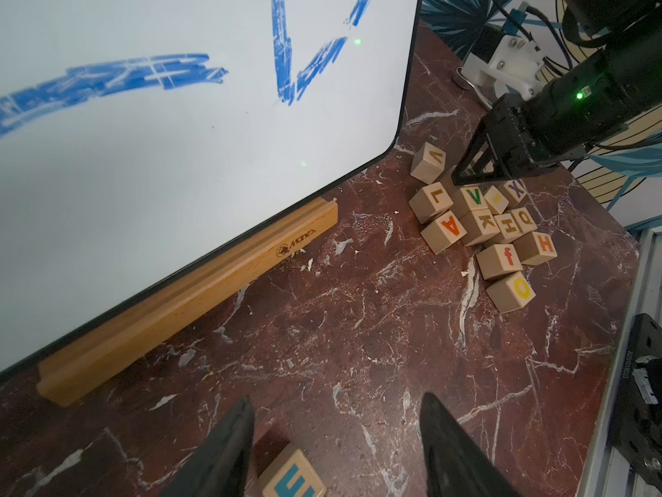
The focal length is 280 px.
**Question:** Which is nearer in depth, the spot at <653, 343> or the wooden stand near <188, 301>?
**Answer:** The wooden stand near <188, 301>

**Question:** How far is the spot at <341, 145> from where the picture was taken? Roughly is fine.
**Answer:** Around 223 millimeters

**Question:** The spot at <543, 368> from the wooden stand near <188, 301>, distance? Roughly is fine.
**Answer:** Around 355 millimeters

**Question:** how far away is the spot at <205, 293> from the spot at <341, 145>
Roughly is fine.
**Answer:** Around 144 millimeters

